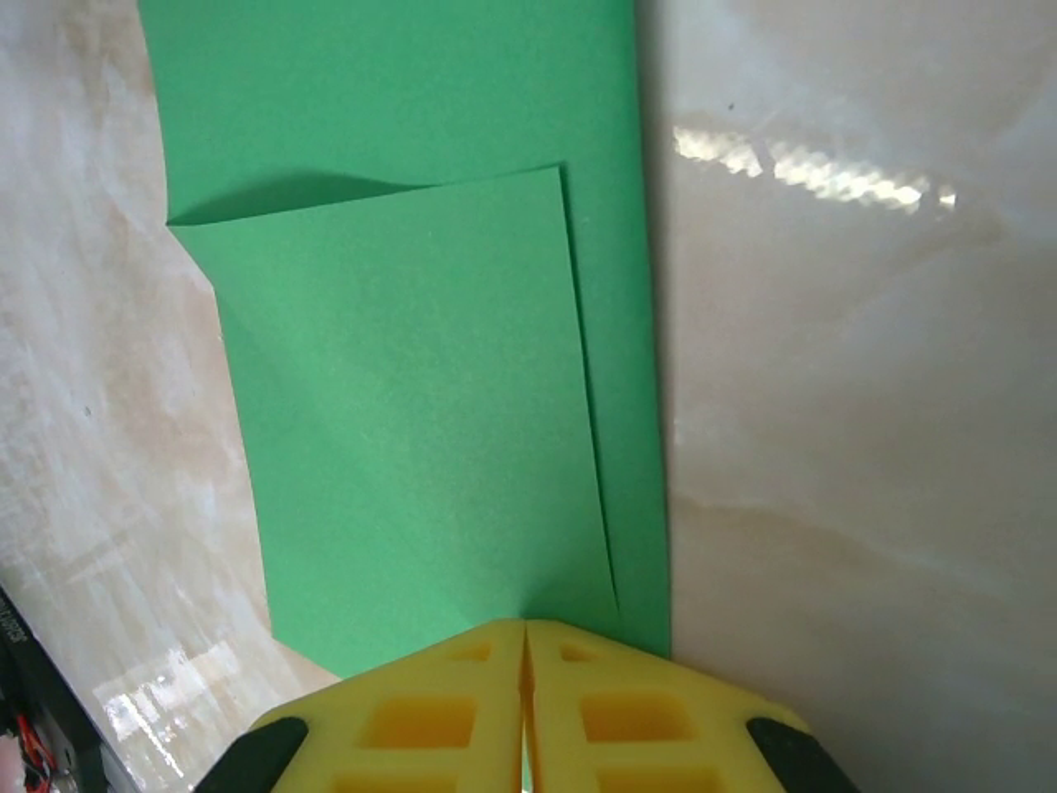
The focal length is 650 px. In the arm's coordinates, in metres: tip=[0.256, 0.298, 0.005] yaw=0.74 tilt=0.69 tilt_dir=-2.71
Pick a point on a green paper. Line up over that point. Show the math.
Green paper: pixel (417, 428)
Spot straight below the gripper: (533, 648)
Error right in the picture: about -0.018 m
Error up in the picture: about 0.031 m
Picture right, in the arm's axes = (cos(yaw), sin(yaw)) = (cos(0.74), sin(0.74)) = (0.738, 0.674)
Picture up, in the arm's axes = (-sin(yaw), cos(yaw)) = (-0.674, 0.738)
Move = error right * picture right + error up * picture up = -0.018 * (0.738, 0.674) + 0.031 * (-0.674, 0.738) = (-0.034, 0.011) m
Target = tip + move = (0.256, 0.298) + (-0.034, 0.011) = (0.222, 0.309) m
Length of the move = sqrt((-0.034)^2 + 0.011^2) = 0.036 m
Lined up already (within 0.02 m)? 0.036 >= 0.02, so no
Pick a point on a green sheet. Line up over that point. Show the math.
Green sheet: pixel (288, 98)
Spot straight below the gripper: (533, 648)
Error right in the picture: about -0.041 m
Error up in the picture: about 0.077 m
Picture right, in the arm's axes = (cos(yaw), sin(yaw)) = (cos(0.74), sin(0.74)) = (0.738, 0.674)
Picture up, in the arm's axes = (-sin(yaw), cos(yaw)) = (-0.674, 0.738)
Move = error right * picture right + error up * picture up = -0.041 * (0.738, 0.674) + 0.077 * (-0.674, 0.738) = (-0.082, 0.029) m
Target = tip + move = (0.256, 0.298) + (-0.082, 0.029) = (0.174, 0.327) m
Length of the move = sqrt((-0.082)^2 + 0.029^2) = 0.087 m
Lined up already (within 0.02 m)? 0.087 >= 0.02, so no
